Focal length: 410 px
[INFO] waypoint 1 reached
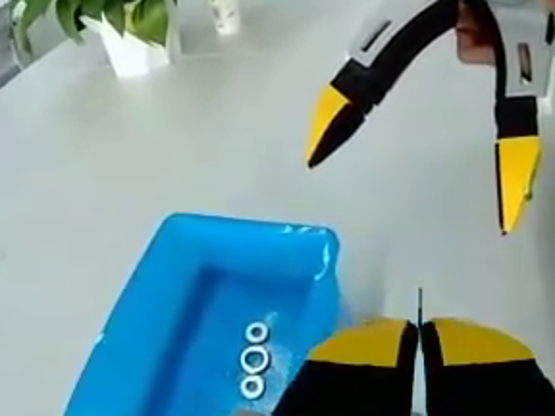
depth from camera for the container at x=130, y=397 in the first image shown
220 millimetres from the camera.
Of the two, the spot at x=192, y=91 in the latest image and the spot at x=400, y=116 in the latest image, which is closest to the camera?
That would be the spot at x=400, y=116 in the latest image.
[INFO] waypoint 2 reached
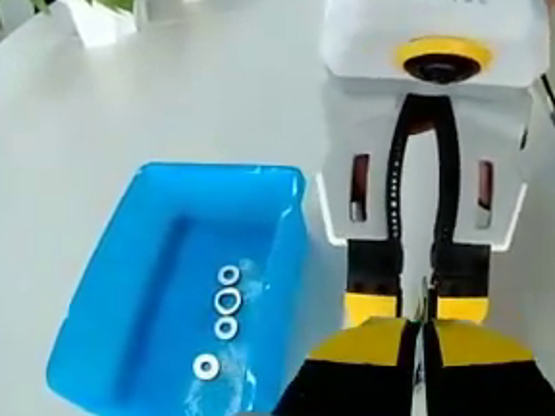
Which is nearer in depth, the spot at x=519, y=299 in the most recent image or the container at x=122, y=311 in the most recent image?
the spot at x=519, y=299 in the most recent image
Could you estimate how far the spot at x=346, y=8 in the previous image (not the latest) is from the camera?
Approximately 711 millimetres.
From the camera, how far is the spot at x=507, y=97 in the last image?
It's 134 millimetres away.
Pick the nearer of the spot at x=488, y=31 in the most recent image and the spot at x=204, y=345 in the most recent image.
The nearer one is the spot at x=488, y=31 in the most recent image.
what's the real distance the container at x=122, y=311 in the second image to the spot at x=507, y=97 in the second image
Around 248 millimetres.
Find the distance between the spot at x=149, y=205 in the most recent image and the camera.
It's roughly 280 millimetres from the lens.
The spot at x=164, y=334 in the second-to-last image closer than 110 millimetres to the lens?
nope
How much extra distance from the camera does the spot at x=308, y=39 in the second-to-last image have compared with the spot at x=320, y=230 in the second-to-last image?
383 millimetres behind.
